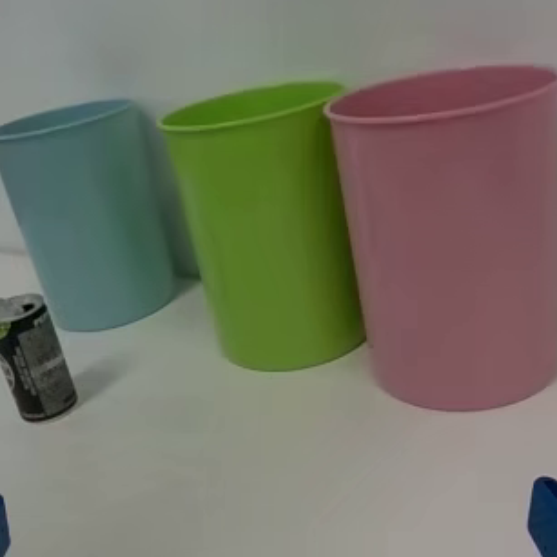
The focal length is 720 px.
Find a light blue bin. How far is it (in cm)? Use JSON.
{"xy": [84, 211], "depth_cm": 69.6}
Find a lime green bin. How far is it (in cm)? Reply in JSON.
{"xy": [274, 222], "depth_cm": 53.7}
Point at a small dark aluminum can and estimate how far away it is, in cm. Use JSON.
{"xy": [29, 358], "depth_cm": 58.6}
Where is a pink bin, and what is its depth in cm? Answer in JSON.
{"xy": [459, 236], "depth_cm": 43.9}
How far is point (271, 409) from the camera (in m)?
0.57
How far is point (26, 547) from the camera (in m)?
0.48
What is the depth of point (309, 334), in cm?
59.3
